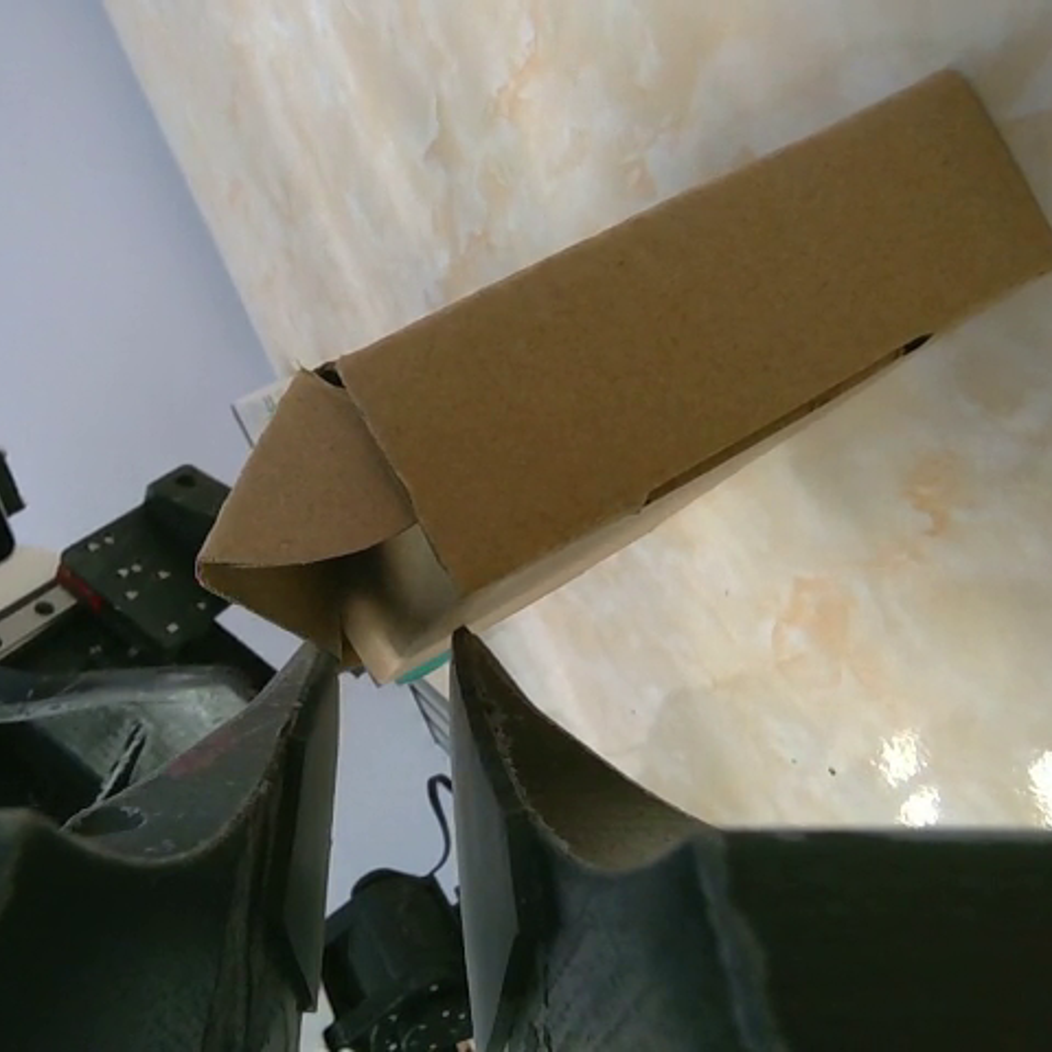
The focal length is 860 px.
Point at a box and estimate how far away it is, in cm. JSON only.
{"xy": [437, 481], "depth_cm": 9.1}
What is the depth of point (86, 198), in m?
0.67
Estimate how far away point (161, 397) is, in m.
0.70
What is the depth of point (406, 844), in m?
0.81
